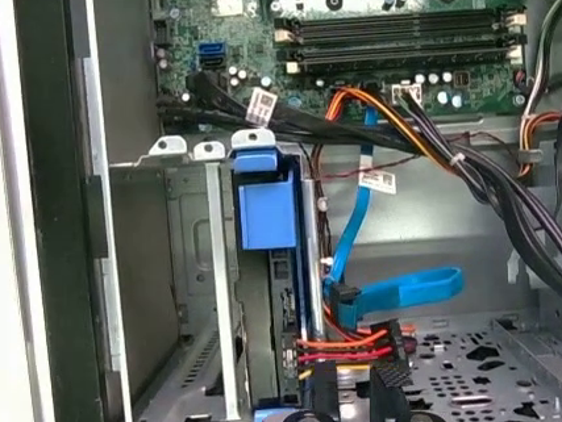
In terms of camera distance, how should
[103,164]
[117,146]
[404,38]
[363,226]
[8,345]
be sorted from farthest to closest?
[8,345] > [363,226] > [404,38] > [117,146] > [103,164]

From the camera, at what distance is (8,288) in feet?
1.289

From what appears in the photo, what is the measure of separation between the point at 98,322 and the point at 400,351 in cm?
12.5

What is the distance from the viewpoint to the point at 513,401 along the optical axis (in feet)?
0.838

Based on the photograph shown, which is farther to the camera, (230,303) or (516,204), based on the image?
(516,204)

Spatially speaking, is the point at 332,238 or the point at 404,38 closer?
the point at 404,38

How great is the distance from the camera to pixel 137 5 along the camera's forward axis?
32.0 cm

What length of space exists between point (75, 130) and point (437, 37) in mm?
238

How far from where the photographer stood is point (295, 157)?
8.72 inches

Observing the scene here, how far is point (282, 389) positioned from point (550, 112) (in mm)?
235

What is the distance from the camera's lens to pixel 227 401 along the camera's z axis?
0.224 metres

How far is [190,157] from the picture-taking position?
0.213 m

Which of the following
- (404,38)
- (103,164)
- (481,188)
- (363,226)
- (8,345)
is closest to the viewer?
(103,164)

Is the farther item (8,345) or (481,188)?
(8,345)

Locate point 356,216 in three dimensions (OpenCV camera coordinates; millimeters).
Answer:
(44, 3, 300)

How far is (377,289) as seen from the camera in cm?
18.3

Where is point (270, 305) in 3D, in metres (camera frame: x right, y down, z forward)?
(-0.004, 0.039, 0.221)

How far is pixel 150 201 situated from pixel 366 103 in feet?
0.481

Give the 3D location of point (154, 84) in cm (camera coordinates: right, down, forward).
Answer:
(-8.2, -8.2, 34.2)

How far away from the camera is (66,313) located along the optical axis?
204 mm

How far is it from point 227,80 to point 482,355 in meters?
0.240

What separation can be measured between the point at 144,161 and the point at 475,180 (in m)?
0.178

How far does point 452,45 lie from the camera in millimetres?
325
